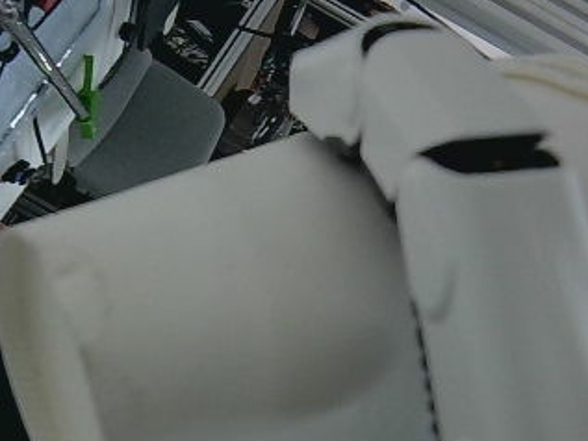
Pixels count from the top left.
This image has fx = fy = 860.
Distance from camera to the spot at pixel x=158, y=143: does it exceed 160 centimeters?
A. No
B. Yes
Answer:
B
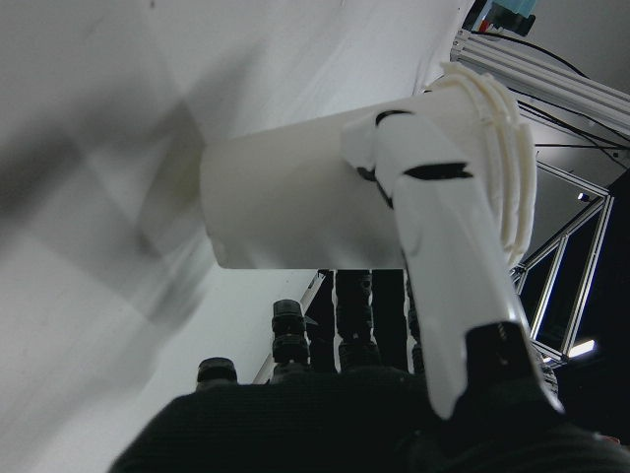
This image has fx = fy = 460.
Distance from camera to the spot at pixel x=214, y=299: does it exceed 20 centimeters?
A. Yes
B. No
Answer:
A
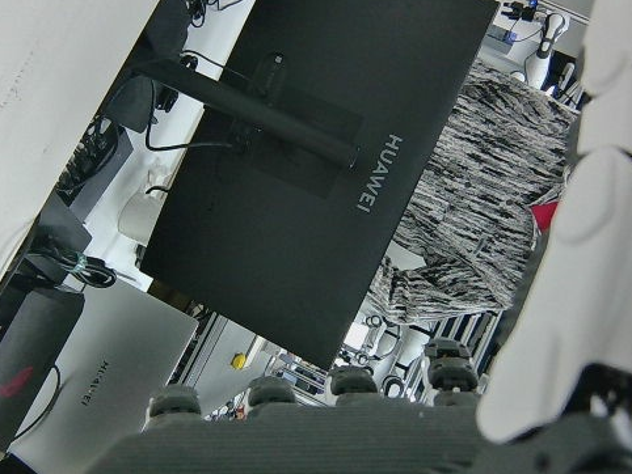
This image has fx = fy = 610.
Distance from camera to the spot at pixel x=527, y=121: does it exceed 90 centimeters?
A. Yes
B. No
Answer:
A
